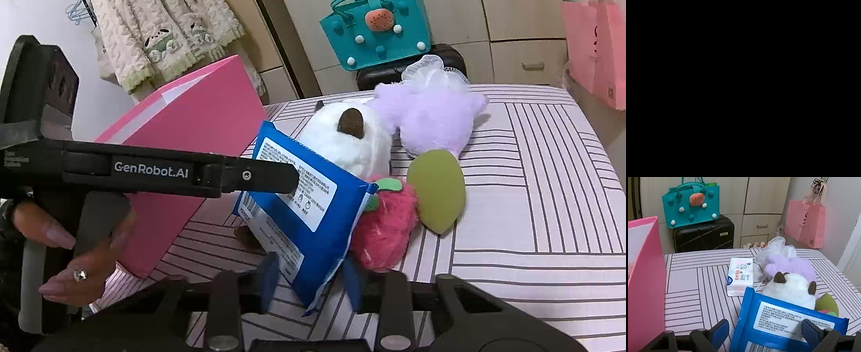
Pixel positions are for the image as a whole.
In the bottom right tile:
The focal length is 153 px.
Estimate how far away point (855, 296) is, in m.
0.306
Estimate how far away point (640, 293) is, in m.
0.102
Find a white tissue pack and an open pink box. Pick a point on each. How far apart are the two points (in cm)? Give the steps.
White tissue pack: at (740, 276), depth ≈ 24.4 cm
Open pink box: at (643, 283), depth ≈ 11.4 cm
Gap in the image plane ≈ 8.0 cm
Depth gap = 24.4 - 11.4 = 13.0 cm
Total distance = √(gap in the image plane² + depth gap²) = √(8.0² + 13.0²) = 15.3 cm
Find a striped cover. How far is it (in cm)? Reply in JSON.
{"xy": [690, 287], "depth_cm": 23.5}
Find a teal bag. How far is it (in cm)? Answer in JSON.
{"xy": [690, 207], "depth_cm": 63.0}
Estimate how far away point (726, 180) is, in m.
0.773
